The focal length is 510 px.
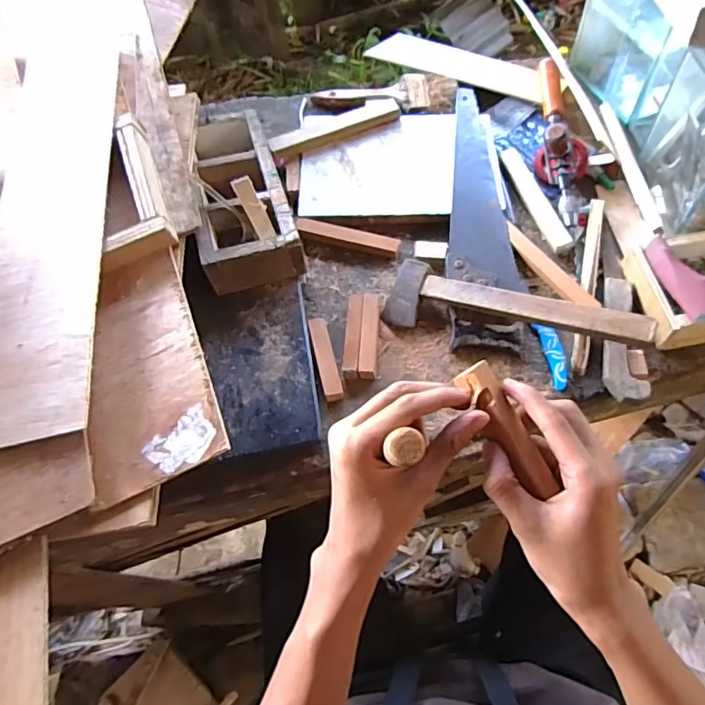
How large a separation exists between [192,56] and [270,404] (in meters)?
2.195

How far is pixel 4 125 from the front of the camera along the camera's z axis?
0.664 metres

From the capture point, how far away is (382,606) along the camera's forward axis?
111.0cm

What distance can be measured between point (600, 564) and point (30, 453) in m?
0.478

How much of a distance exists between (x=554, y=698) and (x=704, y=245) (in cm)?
56.6

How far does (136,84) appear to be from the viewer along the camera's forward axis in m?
0.714

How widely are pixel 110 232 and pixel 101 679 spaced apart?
0.969 meters

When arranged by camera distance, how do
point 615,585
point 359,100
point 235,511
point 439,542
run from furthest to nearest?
point 439,542
point 359,100
point 235,511
point 615,585

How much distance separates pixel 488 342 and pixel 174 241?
36.5 centimetres

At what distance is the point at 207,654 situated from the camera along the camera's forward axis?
115.3cm

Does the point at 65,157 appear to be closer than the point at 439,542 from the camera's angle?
Yes

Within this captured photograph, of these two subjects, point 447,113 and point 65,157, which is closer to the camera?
point 65,157

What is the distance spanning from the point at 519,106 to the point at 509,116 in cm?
2.6

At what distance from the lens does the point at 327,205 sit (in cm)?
69.7

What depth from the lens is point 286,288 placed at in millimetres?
641

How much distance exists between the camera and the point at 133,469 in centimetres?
49.9

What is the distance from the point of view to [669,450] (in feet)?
3.906

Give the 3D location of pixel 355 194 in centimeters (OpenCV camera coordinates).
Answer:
(1.1, -22.2, 70.4)

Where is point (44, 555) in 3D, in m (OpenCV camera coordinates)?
(-0.250, 0.168, 0.496)

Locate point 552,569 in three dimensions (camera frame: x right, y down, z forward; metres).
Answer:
(0.128, 0.136, 0.310)

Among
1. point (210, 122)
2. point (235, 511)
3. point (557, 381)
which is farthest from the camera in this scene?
point (210, 122)

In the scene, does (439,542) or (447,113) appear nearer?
(447,113)

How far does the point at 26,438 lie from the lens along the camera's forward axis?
50.8cm
